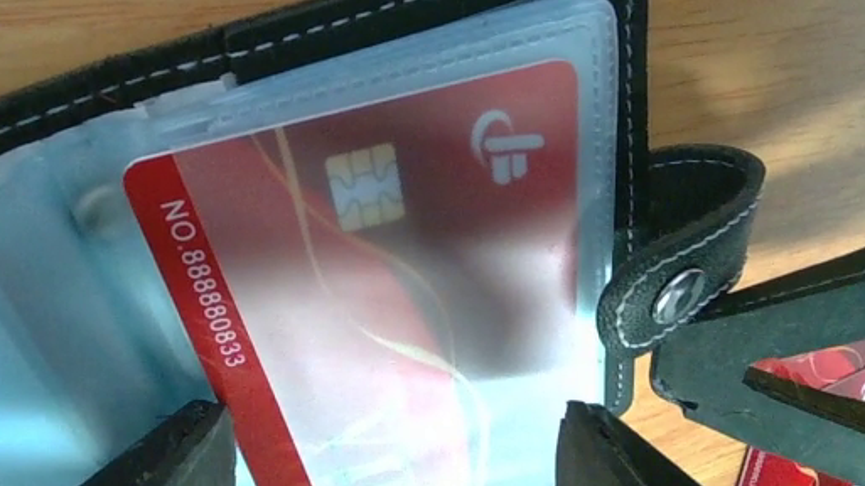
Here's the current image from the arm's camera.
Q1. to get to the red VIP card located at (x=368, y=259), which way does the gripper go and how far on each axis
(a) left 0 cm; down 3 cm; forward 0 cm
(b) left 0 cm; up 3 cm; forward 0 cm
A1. (b)

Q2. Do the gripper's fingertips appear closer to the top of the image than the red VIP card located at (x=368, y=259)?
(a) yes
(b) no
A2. (b)

